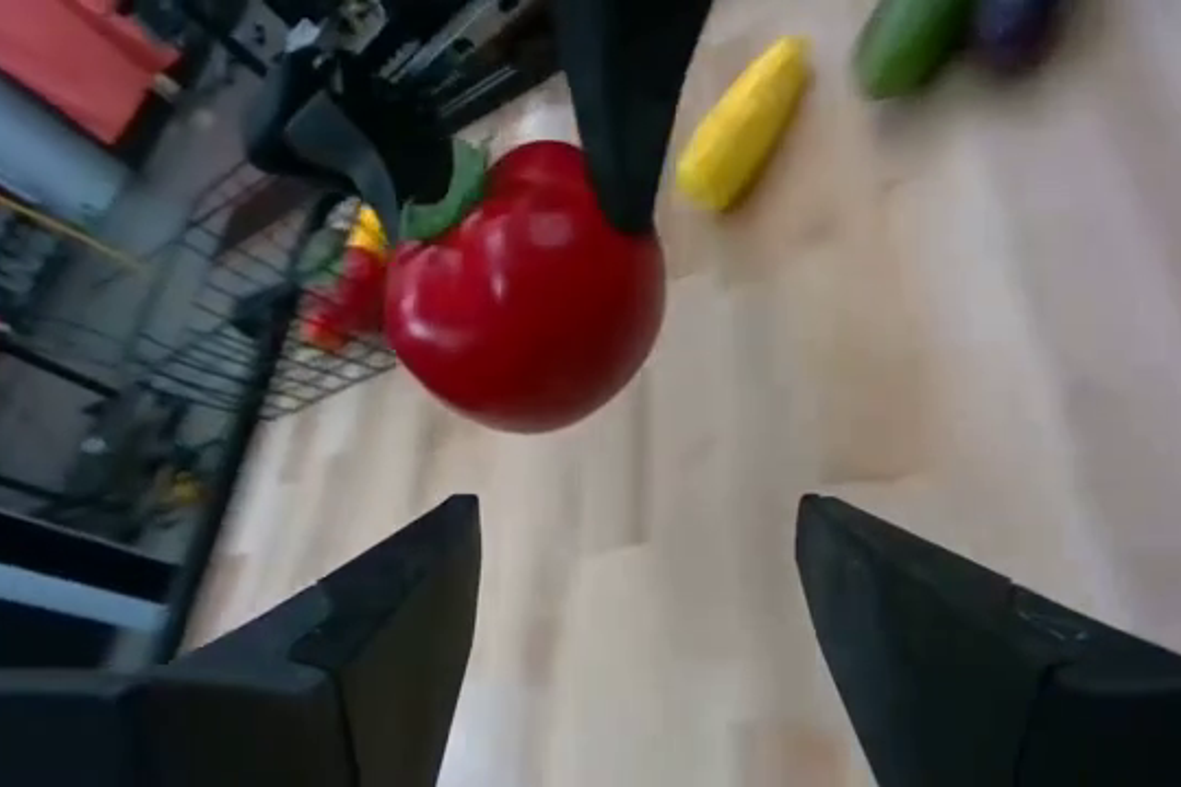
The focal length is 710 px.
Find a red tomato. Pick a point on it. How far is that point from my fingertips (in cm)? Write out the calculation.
Where the fingertips would meet: at (642, 524), depth ≈ 11.0 cm
Red tomato: at (523, 298), depth ≈ 14.5 cm
Forward = object depth − fingertip depth = 14.5 − 11.0 = 3.5 cm
Right of the fingertips ≈ -2.1 cm
Down from the fingertips ≈ -4.0 cm
Distance = √(forward² + right² + down²) = √(3.5² + (-2.1)² + (-4.0)²) = 5.7 cm
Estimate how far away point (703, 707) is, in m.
0.288
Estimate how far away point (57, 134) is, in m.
5.210
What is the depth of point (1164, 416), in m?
0.241
